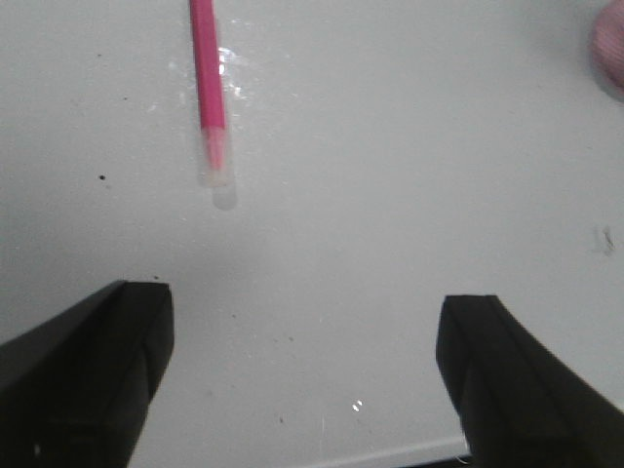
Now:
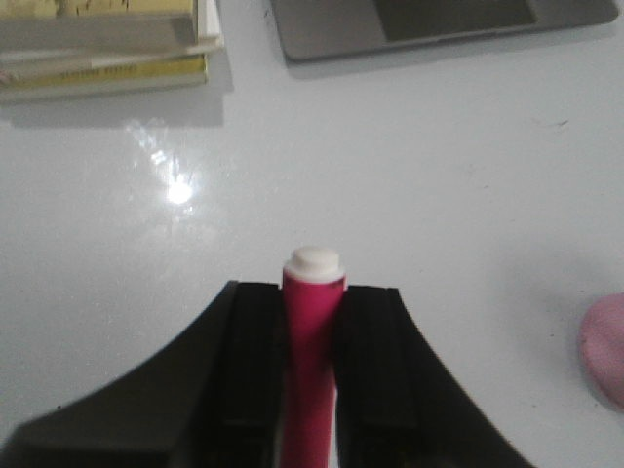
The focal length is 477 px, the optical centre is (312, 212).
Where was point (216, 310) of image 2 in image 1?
on the gripper
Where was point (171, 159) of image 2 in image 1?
out of view
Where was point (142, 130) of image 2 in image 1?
out of view
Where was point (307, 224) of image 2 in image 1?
out of view
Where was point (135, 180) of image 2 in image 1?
out of view
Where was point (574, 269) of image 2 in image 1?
out of view
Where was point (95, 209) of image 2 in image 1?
out of view
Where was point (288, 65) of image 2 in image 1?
out of view
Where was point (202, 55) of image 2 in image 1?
out of view
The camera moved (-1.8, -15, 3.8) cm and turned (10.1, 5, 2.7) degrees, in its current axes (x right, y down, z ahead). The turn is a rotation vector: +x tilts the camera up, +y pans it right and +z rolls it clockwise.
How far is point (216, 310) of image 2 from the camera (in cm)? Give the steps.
Match in image 1: it moves with the camera, so can't triangulate
Depth ≈ 10.1 cm
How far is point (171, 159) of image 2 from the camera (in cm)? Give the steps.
Match in image 1: out of view, so can't triangulate
Depth ≈ 34.8 cm
